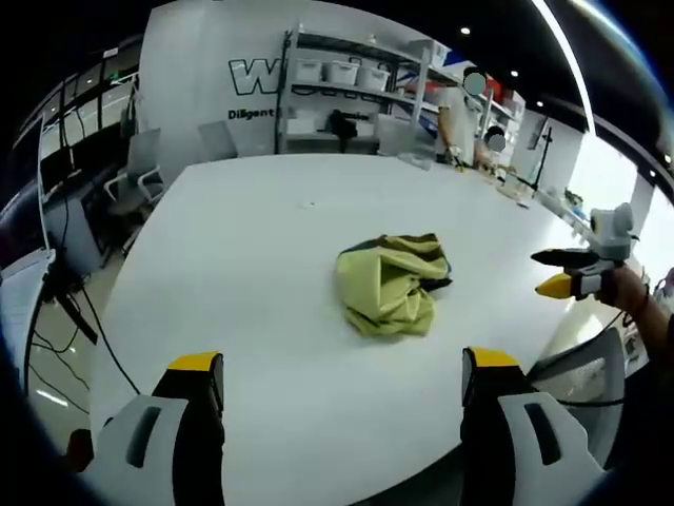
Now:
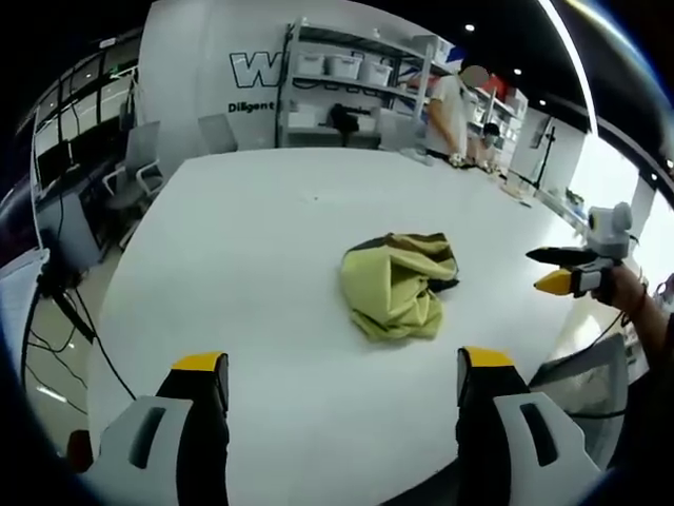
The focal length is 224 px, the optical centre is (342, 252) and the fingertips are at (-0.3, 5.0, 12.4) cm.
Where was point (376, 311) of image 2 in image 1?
[368, 308]
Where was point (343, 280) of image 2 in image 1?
[338, 281]
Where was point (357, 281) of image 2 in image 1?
[350, 281]
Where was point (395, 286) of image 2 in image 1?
[385, 284]
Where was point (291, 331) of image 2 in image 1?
[286, 329]
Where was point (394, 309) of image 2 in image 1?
[384, 305]
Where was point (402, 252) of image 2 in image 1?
[394, 252]
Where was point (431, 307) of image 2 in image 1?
[422, 304]
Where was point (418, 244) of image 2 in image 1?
[410, 244]
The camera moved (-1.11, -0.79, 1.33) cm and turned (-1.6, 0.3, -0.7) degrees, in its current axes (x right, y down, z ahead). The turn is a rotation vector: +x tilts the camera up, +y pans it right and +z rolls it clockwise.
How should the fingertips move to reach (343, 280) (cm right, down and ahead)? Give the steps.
In image 1: (338, 281)
Lens distortion: small
Without the rotation = (338, 281) rotated by (1.6, -0.3, 0.7) degrees = (337, 275)
Parallax in x = 337 - 343 = -6 px, too small to triangulate
Depth ≈ 31.7 cm
Right of the camera = (x - centre x) × depth / focal length = (343 - 342) × 31.7 / 224 = 0.1 cm
Down from the camera = (y - centre y) × depth / focal length = (280 - 252) × 31.7 / 224 = 4.0 cm
From the fingertips = (right, down, depth) - fingertips = (0.1, 4.0, 31.7) - (-0.3, 5.0, 12.4) = (0.4, -1.0, 19.3) cm
Between the fingers? no
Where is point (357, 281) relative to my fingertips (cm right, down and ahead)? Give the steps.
In image 1: (350, 281)
Lens distortion: small
Without the rotation = (350, 281) rotated by (1.6, -0.3, 0.7) degrees = (348, 275)
Parallax in x = 348 - 357 = -9 px, too small to triangulate
Depth ≈ 29.1 cm
Right of the camera = (x - centre x) × depth / focal length = (357 - 342) × 29.1 / 224 = 1.9 cm
Down from the camera = (y - centre y) × depth / focal length = (281 - 252) × 29.1 / 224 = 3.8 cm
From the fingertips = (right, down, depth) - fingertips = (1.9, 3.8, 29.1) - (-0.3, 5.0, 12.4) = (2.2, -1.2, 16.7) cm
Between the fingers? no
